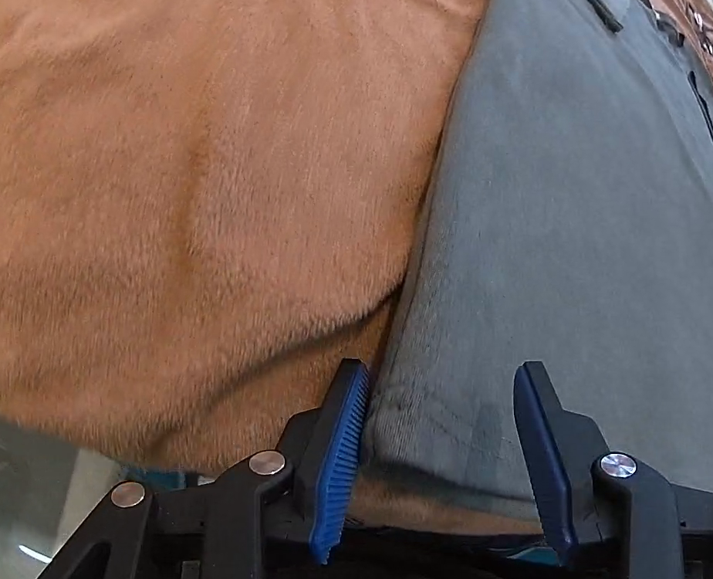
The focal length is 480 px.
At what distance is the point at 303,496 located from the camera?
7.2 centimetres

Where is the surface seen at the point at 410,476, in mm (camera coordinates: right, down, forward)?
(12, 47, 110)

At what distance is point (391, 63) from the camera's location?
152 mm

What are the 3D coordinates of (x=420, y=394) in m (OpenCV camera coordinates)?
(0.015, 0.026, 0.112)

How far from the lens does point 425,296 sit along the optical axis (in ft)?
0.409

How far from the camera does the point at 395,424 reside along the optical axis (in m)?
0.106

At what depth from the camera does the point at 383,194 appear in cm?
13.6

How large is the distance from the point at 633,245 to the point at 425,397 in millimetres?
156

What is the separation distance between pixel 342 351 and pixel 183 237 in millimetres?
48

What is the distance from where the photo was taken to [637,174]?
0.225m

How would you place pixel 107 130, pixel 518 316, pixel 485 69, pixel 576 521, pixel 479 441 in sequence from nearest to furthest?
pixel 576 521, pixel 107 130, pixel 479 441, pixel 518 316, pixel 485 69

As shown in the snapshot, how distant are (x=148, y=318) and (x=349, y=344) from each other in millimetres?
51

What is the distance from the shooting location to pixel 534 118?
18.3cm

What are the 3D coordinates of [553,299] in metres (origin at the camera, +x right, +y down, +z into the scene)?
(0.070, 0.005, 0.158)

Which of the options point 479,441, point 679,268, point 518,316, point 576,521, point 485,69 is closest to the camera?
point 576,521

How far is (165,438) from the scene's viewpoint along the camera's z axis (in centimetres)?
9.3

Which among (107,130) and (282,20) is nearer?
(107,130)

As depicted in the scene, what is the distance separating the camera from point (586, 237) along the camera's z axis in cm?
18.2

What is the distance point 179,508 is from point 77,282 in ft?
0.156

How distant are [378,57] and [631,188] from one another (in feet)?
0.519

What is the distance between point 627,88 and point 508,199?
0.194 m

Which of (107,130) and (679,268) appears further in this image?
(679,268)

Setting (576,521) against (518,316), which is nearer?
(576,521)
